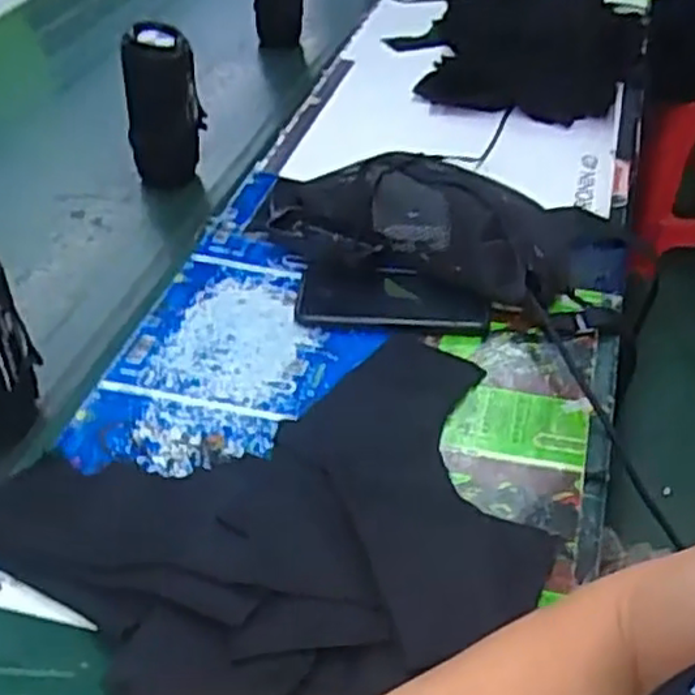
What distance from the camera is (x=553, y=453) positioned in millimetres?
575

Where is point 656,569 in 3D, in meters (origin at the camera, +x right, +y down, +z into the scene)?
(0.157, 0.112, 0.398)

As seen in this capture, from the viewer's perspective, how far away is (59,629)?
475 millimetres

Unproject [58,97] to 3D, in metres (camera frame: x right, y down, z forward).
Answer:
(-0.351, -0.300, 1.071)

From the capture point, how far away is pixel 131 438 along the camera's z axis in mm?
595

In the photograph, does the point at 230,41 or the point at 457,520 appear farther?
the point at 230,41

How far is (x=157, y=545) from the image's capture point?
19.09 inches

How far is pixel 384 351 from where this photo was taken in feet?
2.170

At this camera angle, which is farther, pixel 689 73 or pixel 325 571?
pixel 689 73

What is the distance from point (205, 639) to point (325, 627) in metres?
0.065

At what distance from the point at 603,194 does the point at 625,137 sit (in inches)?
4.34

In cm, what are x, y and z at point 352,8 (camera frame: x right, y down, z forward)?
(1.0, -45.7, 118.4)

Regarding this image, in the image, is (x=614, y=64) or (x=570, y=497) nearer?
(x=570, y=497)

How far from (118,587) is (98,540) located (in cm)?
4.1

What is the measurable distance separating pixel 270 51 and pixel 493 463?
75.5 cm

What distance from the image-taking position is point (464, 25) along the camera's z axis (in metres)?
1.098

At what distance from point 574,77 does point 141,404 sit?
0.721 meters

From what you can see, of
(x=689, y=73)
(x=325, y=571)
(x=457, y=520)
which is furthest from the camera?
(x=689, y=73)

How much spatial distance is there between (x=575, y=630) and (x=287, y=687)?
15.1cm

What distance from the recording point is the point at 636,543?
1.290 metres

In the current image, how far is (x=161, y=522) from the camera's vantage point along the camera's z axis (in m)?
0.506

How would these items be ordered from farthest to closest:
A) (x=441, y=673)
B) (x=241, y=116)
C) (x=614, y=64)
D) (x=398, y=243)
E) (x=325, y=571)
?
(x=614, y=64) → (x=241, y=116) → (x=398, y=243) → (x=325, y=571) → (x=441, y=673)

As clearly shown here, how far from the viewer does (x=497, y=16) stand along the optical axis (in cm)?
108.5
